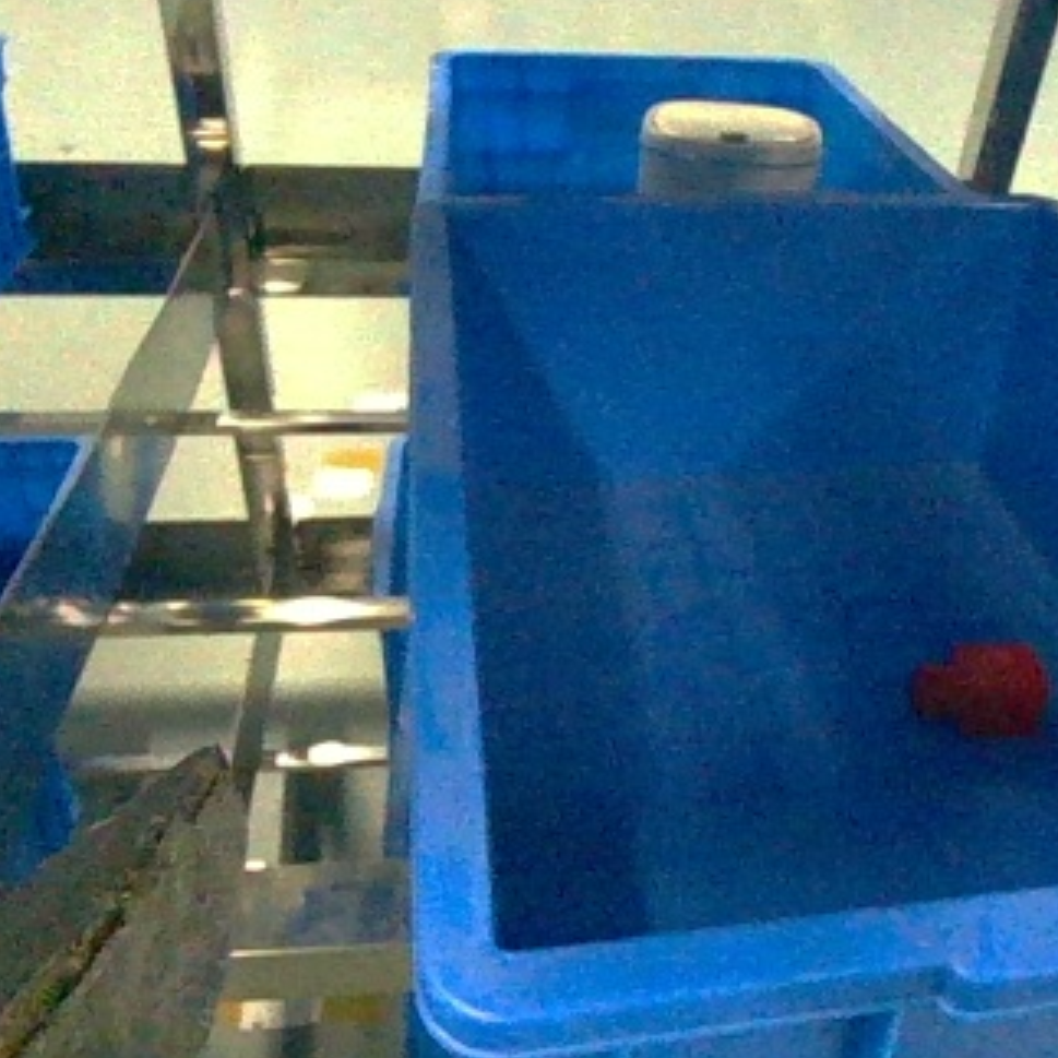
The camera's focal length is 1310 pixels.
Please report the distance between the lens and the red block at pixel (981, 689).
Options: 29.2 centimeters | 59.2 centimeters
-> 59.2 centimeters
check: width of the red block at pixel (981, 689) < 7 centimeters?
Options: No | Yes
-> Yes
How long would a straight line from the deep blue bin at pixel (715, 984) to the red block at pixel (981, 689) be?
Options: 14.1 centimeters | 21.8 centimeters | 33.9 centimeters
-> 33.9 centimeters
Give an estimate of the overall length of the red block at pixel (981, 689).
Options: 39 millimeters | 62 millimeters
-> 62 millimeters
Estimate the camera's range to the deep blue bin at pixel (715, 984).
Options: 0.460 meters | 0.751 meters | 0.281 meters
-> 0.281 meters
